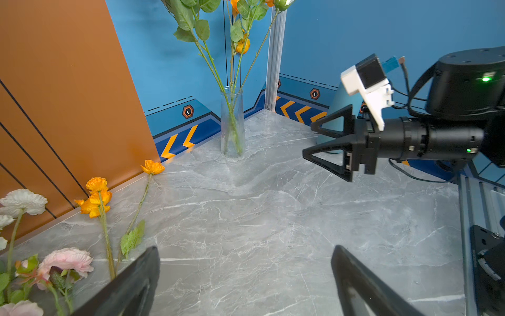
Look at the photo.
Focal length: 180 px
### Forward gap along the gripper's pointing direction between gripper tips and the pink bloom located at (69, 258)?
14.1 cm.

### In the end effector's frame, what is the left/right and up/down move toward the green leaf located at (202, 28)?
8.4 cm to the left; 14.3 cm up.

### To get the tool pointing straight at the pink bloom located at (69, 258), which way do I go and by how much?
30.4 cm to the left; 20.0 cm down.

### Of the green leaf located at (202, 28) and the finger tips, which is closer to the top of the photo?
The green leaf located at (202, 28).

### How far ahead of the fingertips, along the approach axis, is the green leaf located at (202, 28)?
37.6 cm.

